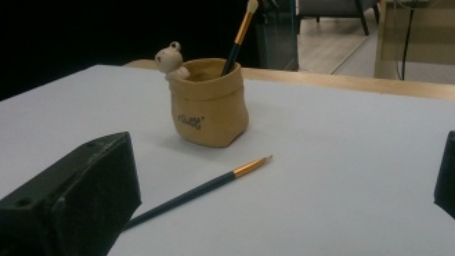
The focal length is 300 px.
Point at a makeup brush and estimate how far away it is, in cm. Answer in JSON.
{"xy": [252, 4], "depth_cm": 31.2}
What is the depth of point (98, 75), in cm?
60.2
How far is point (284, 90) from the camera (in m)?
0.438
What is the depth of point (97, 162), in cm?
7.1
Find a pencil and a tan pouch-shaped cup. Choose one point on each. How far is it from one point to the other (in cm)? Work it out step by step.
Pencil: at (244, 169), depth ≈ 28.2 cm
Tan pouch-shaped cup: at (209, 110), depth ≈ 30.1 cm
Offset across the image ≈ 6.8 cm
Depth offset = 30.1 - 28.2 = 1.9 cm
Distance = √(offset across the image² + depth offset²) = √(6.8² + 1.9²) = 7.1 cm
